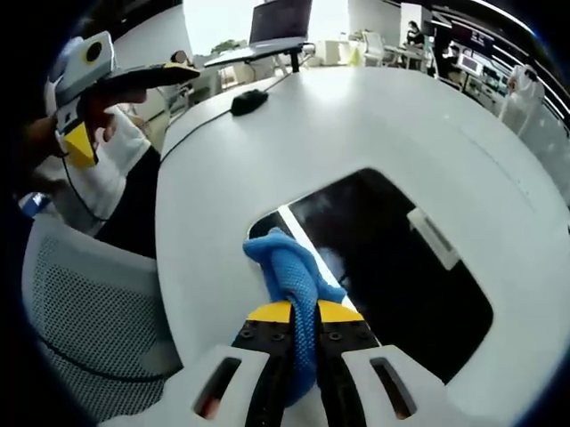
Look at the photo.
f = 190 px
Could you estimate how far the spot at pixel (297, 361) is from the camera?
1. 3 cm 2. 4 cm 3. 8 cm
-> 3. 8 cm
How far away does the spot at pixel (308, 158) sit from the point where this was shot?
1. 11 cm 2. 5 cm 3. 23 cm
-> 3. 23 cm
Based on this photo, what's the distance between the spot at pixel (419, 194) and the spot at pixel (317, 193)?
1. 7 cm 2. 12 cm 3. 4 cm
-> 2. 12 cm
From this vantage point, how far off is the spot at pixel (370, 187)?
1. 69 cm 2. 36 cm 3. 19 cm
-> 3. 19 cm
